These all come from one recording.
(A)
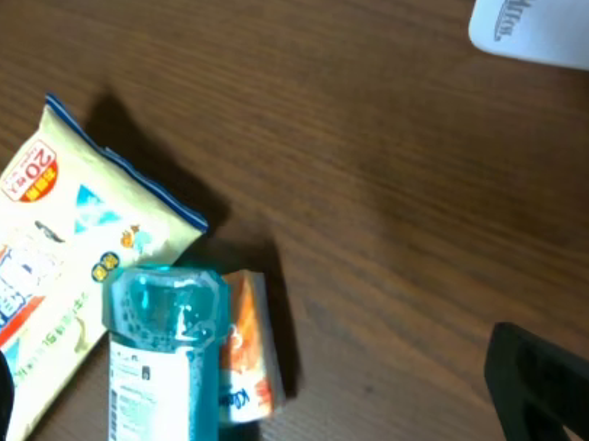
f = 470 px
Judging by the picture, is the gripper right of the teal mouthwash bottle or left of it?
Right
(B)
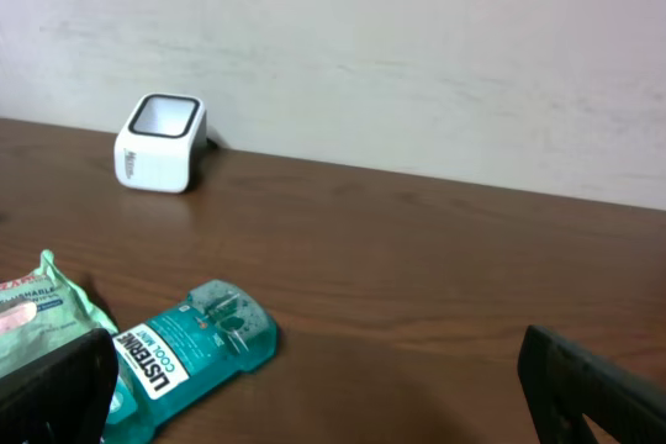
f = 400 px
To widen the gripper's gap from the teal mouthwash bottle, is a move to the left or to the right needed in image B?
Right
